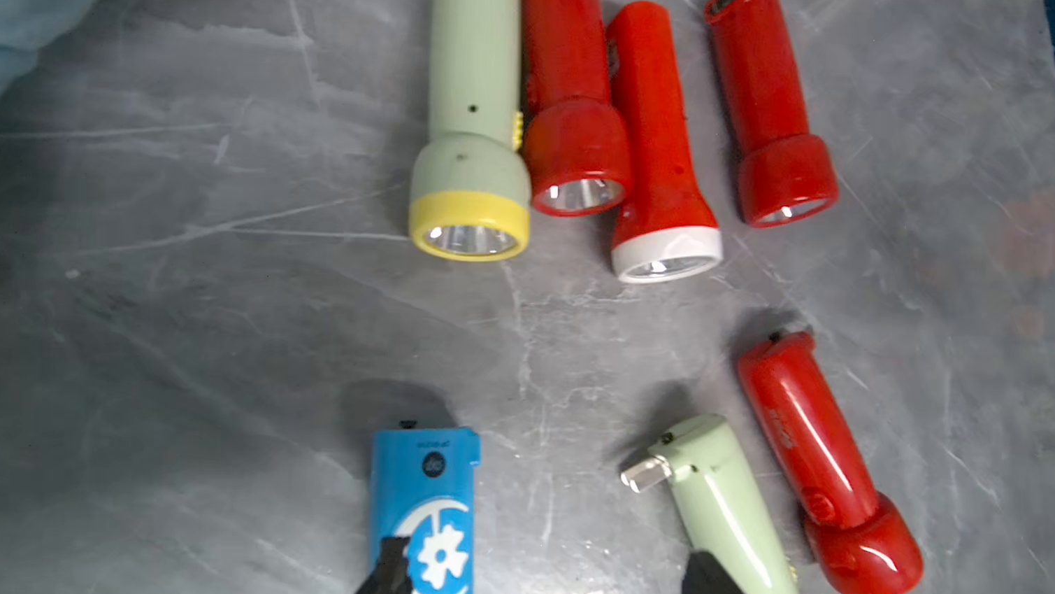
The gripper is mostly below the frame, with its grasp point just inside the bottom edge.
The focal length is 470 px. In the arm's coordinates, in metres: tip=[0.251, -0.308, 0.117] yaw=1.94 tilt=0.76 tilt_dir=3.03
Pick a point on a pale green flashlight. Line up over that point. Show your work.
Pale green flashlight: pixel (469, 174)
Spot straight below the gripper: (475, 508)
Offset right in the image ≈ -0.009 m
Offset up in the image ≈ 0.105 m
Image right, in the arm's axes = (cos(yaw), sin(yaw)) = (cos(1.94), sin(1.94)) = (-0.361, 0.933)
Image up, in the arm's axes = (-sin(yaw), cos(yaw)) = (-0.933, -0.361)
Move = offset right × image right + offset up × image up = -0.009 × (-0.361, 0.933) + 0.105 × (-0.933, -0.361) = (-0.095, -0.046) m
Goal = tip + move = (0.251, -0.308) + (-0.095, -0.046) = (0.156, -0.354) m
Distance to move = √((-0.095)² + (-0.046)²) = 0.106 m
Lined up before moving (within 0.02 m)? 0.106 ≥ 0.02, so no
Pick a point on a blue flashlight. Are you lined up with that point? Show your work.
Blue flashlight: pixel (422, 474)
Spot straight below the gripper: (475, 508)
Offset right in the image ≈ -0.018 m
Offset up in the image ≈ 0.011 m
Image right, in the arm's axes = (cos(yaw), sin(yaw)) = (cos(1.94), sin(1.94)) = (-0.361, 0.933)
Image up, in the arm's axes = (-sin(yaw), cos(yaw)) = (-0.933, -0.361)
Move = offset right × image right + offset up × image up = -0.018 × (-0.361, 0.933) + 0.011 × (-0.933, -0.361) = (-0.004, -0.021) m
Goal = tip + move = (0.251, -0.308) + (-0.004, -0.021) = (0.247, -0.329) m
Distance to move = √((-0.004)² + (-0.021)²) = 0.021 m
Lined up (within 0.02 m)? 0.021 ≥ 0.02, so no
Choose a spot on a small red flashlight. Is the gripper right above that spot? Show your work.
Small red flashlight: pixel (665, 241)
Spot straight below the gripper: (475, 508)
Offset right in the image ≈ 0.073 m
Offset up in the image ≈ 0.094 m
Image right, in the arm's axes = (cos(yaw), sin(yaw)) = (cos(1.94), sin(1.94)) = (-0.361, 0.933)
Image up, in the arm's axes = (-sin(yaw), cos(yaw)) = (-0.933, -0.361)
Move = offset right × image right + offset up × image up = 0.073 × (-0.361, 0.933) + 0.094 × (-0.933, -0.361) = (-0.114, 0.034) m
Goal = tip + move = (0.251, -0.308) + (-0.114, 0.034) = (0.137, -0.274) m
Distance to move = √((-0.114)² + 0.034²) = 0.119 m
Lined up (within 0.02 m)? 0.119 ≥ 0.02, so no
